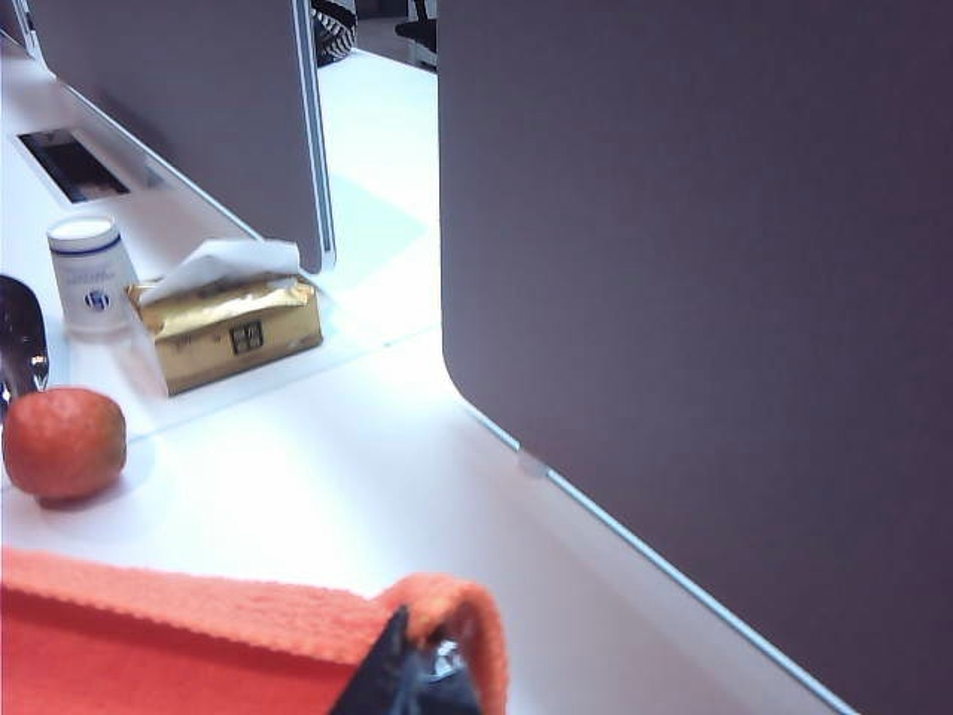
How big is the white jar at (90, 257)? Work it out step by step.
Physical span ~ 10.4 cm
Opposite edges: (82, 215), (106, 331)
Span in pixels = sqrt((106 - 82)**2 + (331 - 215)**2) = 118 px
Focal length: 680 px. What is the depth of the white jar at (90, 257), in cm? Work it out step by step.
Depth = focal length * physical span / span in pixels = 680 * 10.4 / 118 = 59.9 cm
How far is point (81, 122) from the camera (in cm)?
117.1
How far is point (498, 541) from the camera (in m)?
0.434
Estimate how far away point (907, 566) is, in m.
0.277
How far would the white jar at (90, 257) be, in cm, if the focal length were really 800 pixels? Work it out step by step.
Depth = focal length * physical span / span in pixels = 800 * 10.4 / 118 = 70.5 cm
